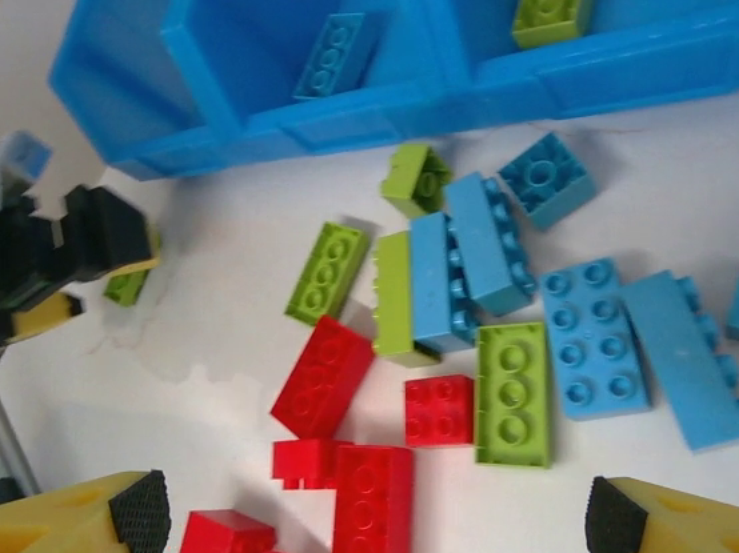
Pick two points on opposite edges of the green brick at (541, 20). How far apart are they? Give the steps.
Physical size: about 3.6 cm
Opposite edges: (514, 20), (588, 20)
Size in pixels = 588 - 514 = 74 px
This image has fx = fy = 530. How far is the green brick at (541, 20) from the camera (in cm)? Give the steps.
Distance from the camera = focal length * physical size / size in pixels = 530 * 3.6 / 74 = 25.8 cm
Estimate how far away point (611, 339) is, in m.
0.209
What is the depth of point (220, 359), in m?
0.361
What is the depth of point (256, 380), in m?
0.336
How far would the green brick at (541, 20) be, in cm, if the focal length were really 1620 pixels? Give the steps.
Distance from the camera = focal length * physical size / size in pixels = 1620 * 3.6 / 74 = 78.8 cm
